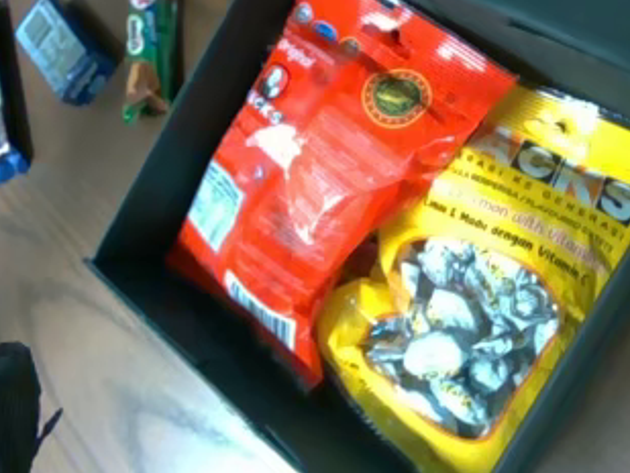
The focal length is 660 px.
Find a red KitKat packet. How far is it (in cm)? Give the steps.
Location: (372, 96)
Endpoints: (230, 296), (415, 12)
Size in the image = sqrt((415 - 230)^2 + (296 - 12)^2) = 339 px
True size: about 14.7 cm
Depth = focal length * true size / size in the image = 660 * 14.7 / 339 = 28.6 cm
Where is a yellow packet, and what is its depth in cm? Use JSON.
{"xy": [445, 339], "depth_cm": 25.8}
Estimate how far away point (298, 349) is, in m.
0.272
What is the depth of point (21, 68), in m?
0.471
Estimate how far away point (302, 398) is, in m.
0.286
